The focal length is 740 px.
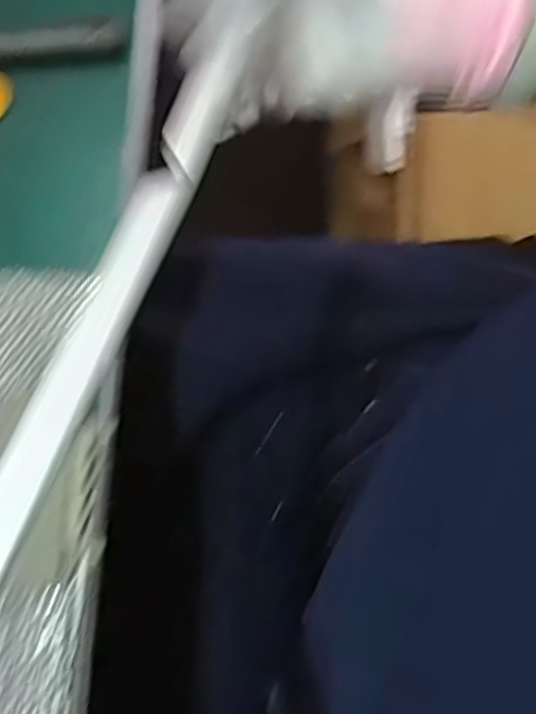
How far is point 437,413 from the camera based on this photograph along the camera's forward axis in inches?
12.18

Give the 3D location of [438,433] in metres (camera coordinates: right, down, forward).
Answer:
(0.069, 0.029, 0.299)

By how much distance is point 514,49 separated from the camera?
284mm

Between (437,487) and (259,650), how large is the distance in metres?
0.15

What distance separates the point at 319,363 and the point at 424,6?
211mm

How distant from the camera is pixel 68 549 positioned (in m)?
0.35

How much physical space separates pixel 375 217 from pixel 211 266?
1.047 feet

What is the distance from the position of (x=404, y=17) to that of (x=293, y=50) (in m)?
0.05

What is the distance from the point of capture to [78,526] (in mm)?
355

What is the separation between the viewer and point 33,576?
0.35 metres

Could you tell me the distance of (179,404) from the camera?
471mm

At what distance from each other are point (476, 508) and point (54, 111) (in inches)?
12.24

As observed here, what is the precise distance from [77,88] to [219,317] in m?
0.16

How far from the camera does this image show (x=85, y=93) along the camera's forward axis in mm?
409

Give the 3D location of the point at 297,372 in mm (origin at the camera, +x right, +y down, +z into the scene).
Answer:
(18, 7, 436)

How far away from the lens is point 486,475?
252mm

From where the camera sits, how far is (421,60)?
0.29 metres

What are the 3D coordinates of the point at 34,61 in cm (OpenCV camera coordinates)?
(-12.9, -16.4, 39.5)
